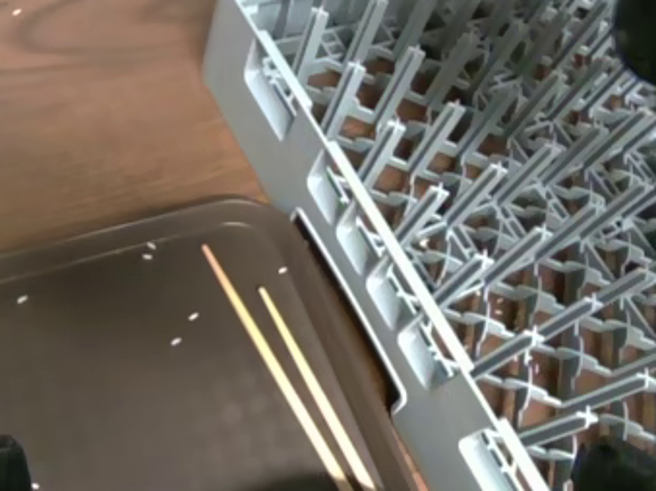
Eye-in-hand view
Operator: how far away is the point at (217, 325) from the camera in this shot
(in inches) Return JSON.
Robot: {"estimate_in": 16.3}
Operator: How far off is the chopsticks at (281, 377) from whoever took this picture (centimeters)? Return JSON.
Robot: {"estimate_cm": 40.8}
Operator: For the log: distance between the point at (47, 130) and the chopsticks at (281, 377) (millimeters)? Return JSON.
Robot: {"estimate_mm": 247}
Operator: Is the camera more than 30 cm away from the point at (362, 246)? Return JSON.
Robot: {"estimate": true}
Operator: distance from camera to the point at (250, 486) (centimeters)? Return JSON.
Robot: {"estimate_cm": 37.2}
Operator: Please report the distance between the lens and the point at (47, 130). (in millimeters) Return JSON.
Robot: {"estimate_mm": 450}
